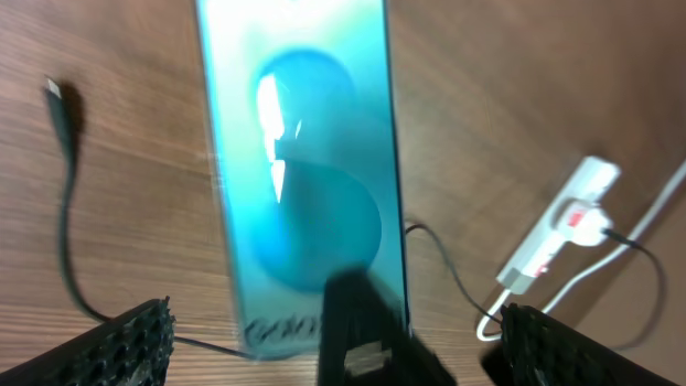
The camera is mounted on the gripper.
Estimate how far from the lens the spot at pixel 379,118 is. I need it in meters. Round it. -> 0.14 m
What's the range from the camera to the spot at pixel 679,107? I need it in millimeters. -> 497 mm
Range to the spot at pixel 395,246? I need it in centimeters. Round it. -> 14 cm
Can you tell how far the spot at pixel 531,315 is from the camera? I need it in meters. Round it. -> 0.09 m
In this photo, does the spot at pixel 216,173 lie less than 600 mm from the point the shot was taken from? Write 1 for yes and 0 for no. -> 1
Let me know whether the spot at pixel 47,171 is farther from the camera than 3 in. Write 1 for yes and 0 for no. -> 1
